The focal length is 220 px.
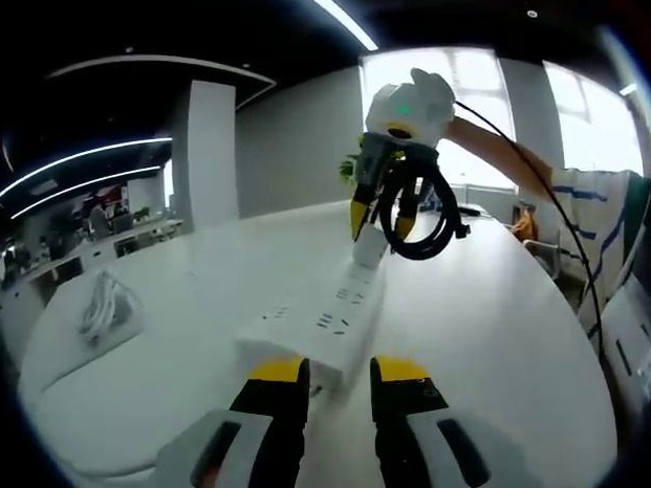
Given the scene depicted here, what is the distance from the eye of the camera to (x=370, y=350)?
158mm

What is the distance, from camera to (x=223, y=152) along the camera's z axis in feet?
8.485

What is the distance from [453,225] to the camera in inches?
7.35

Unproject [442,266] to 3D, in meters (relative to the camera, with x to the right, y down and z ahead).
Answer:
(0.184, 0.034, 0.309)

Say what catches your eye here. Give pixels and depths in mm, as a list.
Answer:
- round white desk (481, 338): 143 mm
- white power strip (326, 320): 164 mm
- white charger block (368, 248): 260 mm

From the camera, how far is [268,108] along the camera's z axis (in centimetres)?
272.1

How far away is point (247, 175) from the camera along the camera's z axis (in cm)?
316.4

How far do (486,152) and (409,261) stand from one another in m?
0.217

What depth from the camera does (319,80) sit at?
7.561 feet

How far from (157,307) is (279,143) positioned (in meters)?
2.984

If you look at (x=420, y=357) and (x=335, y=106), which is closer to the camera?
(x=420, y=357)

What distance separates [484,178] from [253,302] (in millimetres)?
2395

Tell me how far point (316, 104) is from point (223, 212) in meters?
1.862

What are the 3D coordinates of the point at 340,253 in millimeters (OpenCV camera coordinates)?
(27, 18, 406)

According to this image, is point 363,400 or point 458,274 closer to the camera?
point 363,400

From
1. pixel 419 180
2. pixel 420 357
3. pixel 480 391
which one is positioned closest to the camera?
pixel 480 391

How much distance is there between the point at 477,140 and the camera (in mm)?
229

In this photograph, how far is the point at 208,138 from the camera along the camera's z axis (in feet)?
7.739
